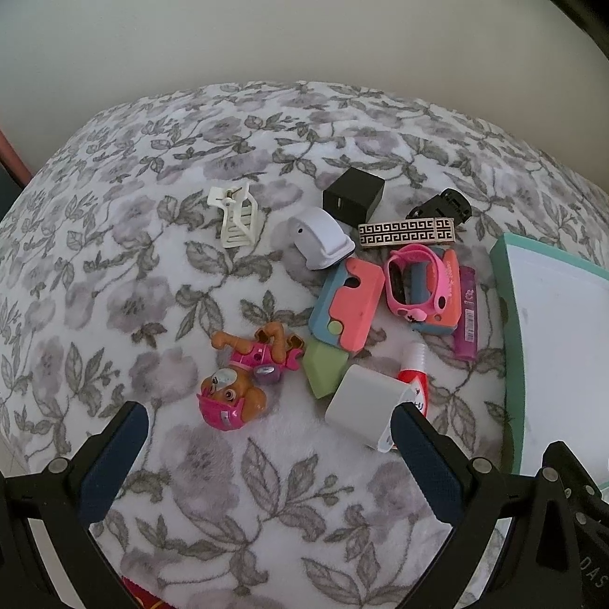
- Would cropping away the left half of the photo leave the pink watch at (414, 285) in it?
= yes
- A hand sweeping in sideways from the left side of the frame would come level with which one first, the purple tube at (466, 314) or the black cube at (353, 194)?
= the black cube
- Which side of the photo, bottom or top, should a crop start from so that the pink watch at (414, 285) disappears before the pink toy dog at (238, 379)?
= top
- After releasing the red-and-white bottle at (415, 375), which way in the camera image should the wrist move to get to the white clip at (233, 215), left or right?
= left
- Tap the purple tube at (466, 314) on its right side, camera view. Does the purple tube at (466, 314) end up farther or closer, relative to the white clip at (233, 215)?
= closer
